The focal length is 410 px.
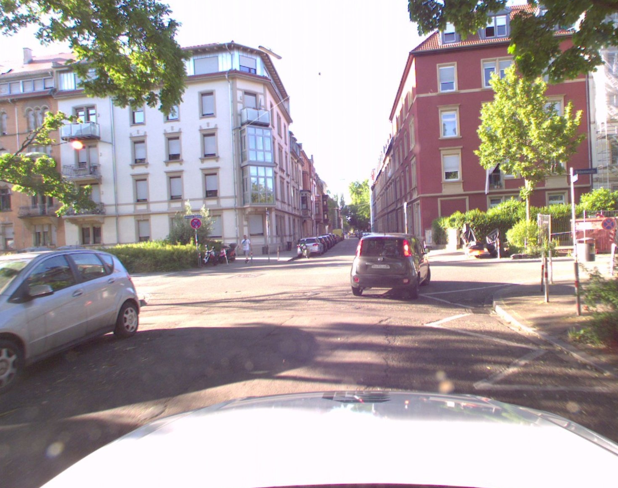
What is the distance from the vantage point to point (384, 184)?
59.8 m

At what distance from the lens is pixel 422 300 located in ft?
29.1

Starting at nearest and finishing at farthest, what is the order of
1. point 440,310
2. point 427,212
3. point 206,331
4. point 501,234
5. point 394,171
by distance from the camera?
point 206,331
point 440,310
point 501,234
point 427,212
point 394,171

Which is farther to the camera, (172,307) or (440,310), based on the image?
(172,307)

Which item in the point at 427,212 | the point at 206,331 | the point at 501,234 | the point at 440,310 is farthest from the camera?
the point at 427,212

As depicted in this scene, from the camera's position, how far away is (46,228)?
38.5 metres

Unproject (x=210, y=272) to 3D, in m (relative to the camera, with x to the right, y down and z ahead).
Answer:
(-4.45, 1.31, 19.52)

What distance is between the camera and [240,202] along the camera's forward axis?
110 feet

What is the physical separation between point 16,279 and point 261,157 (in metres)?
30.1

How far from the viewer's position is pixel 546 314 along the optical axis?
660 centimetres

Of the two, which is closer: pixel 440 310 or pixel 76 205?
pixel 440 310

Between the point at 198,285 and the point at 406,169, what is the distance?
27.0 m

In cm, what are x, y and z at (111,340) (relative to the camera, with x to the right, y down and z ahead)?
(-320, 156, 711)

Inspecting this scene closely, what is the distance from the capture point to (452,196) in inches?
1139

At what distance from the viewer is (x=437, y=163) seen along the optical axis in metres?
29.1

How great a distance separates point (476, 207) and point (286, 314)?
2455 cm

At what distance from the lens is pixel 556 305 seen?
23.0 feet

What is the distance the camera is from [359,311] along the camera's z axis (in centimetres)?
785

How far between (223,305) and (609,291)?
305 inches

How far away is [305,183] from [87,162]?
2776 centimetres

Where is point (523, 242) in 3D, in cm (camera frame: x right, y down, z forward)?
(1071, -6, 1920)

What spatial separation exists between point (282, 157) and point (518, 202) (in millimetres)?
24418

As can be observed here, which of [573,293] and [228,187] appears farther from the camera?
[228,187]
